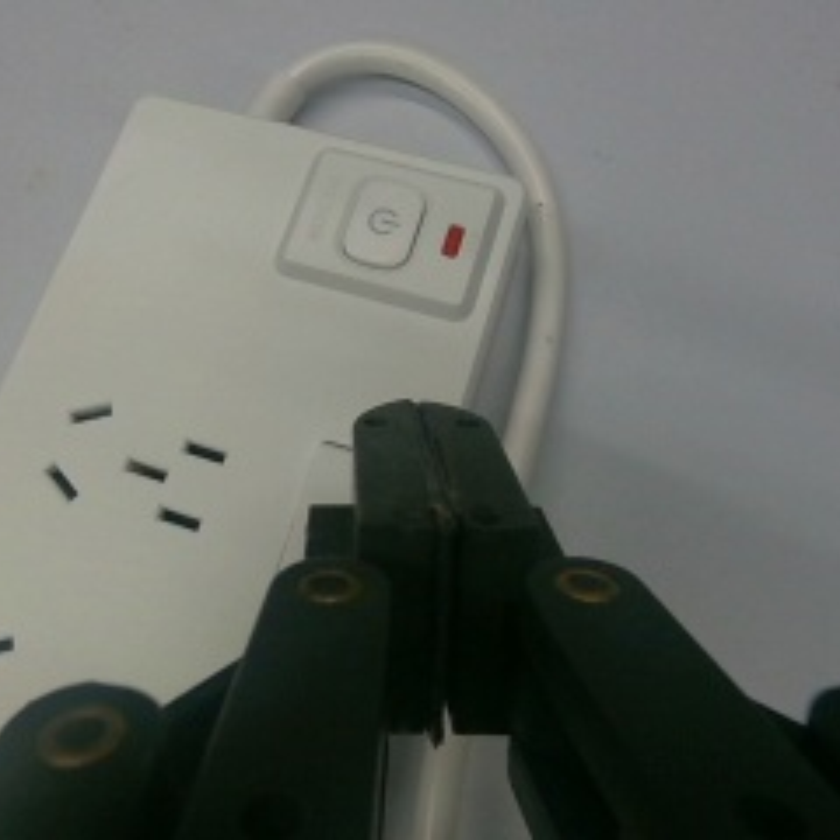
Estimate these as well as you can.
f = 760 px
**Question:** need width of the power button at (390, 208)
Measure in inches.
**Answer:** 0.5 in.

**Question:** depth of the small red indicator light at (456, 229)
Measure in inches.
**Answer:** 5.6 in.

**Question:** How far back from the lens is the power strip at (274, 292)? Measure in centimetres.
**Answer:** 14.5 cm.

